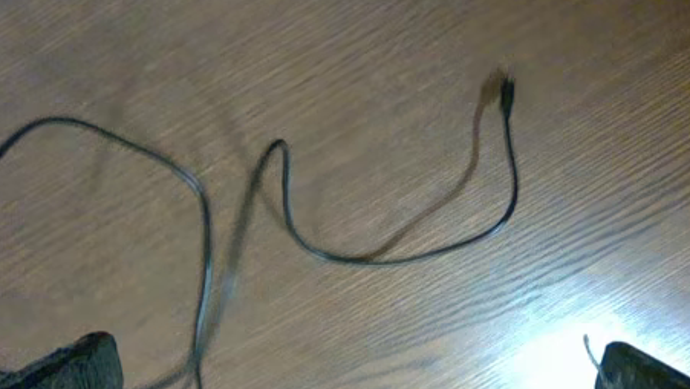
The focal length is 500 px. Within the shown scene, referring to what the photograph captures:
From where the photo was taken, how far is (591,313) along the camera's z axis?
1.004 ft

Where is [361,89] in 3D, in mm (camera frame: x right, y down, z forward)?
(11, -63, 297)

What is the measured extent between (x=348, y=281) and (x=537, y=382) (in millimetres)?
135

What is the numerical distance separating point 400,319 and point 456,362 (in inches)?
1.75

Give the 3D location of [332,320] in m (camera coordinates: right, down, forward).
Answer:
(-0.007, 0.076, 0.302)

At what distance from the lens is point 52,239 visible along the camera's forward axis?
0.297 meters

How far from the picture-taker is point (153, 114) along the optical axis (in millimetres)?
295

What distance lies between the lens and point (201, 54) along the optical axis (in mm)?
294

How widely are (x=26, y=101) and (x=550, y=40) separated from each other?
315mm

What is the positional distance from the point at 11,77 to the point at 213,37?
119 millimetres

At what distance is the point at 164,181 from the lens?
0.974 ft

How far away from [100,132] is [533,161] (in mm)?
260

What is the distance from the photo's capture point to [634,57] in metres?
0.300

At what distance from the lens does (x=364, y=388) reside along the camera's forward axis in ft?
0.999

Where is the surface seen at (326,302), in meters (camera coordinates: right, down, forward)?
(-0.011, 0.065, 0.302)

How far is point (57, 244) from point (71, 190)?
3.3cm

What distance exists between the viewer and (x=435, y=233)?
0.302 metres

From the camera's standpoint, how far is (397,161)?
0.981 feet
